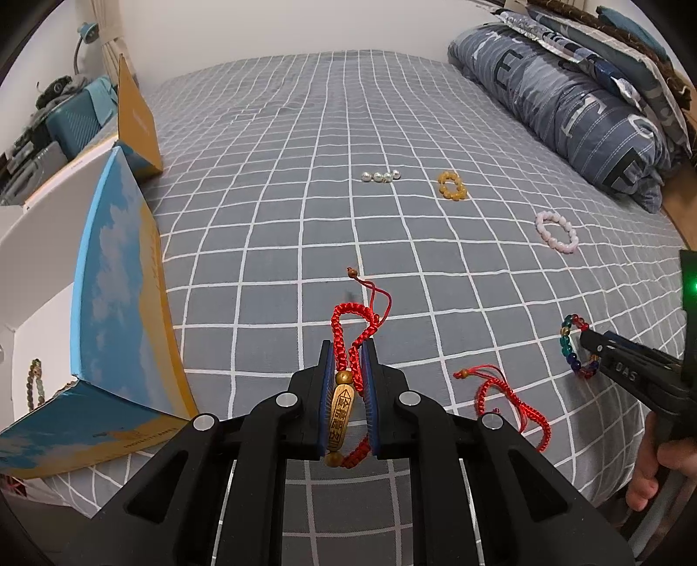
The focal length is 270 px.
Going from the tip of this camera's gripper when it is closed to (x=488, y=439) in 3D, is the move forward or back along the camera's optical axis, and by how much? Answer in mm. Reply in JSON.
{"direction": "back", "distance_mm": 76}

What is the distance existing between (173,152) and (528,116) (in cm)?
88.2

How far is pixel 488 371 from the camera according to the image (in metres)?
0.173

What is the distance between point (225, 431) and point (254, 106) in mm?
679

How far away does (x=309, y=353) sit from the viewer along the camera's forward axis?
0.589ft

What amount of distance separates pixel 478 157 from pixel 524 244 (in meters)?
0.209

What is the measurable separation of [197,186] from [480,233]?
13.91 inches

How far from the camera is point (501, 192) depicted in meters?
0.308

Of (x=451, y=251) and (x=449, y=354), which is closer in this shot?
(x=449, y=354)

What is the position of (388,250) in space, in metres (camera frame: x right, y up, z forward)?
(0.037, 0.031, 0.234)

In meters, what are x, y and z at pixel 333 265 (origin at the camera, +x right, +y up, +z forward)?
(-0.011, 0.017, 0.223)

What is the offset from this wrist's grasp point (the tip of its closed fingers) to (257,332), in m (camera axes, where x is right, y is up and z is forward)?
(-0.065, 0.000, 0.056)

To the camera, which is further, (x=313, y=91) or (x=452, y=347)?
(x=313, y=91)

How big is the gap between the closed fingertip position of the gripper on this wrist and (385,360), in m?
0.057

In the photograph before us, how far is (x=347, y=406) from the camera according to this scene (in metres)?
0.098

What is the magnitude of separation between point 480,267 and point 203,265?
256 mm

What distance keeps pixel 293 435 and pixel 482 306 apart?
0.634 ft

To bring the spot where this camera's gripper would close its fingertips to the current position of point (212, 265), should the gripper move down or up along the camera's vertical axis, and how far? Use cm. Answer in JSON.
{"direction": "up", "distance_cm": 5.3}

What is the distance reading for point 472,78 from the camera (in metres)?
0.702

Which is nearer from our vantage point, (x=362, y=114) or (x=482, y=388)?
(x=482, y=388)

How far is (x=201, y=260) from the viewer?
224 mm

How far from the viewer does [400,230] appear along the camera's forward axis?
9.85 inches

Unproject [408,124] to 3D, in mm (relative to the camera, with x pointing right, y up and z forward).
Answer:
(122, 319, 449)

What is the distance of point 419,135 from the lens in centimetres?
41.5

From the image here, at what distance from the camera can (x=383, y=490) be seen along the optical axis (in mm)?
123

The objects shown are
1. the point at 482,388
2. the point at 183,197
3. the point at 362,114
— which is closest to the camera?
the point at 482,388

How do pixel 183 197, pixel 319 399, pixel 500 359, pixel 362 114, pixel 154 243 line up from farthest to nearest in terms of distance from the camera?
1. pixel 362 114
2. pixel 183 197
3. pixel 154 243
4. pixel 500 359
5. pixel 319 399
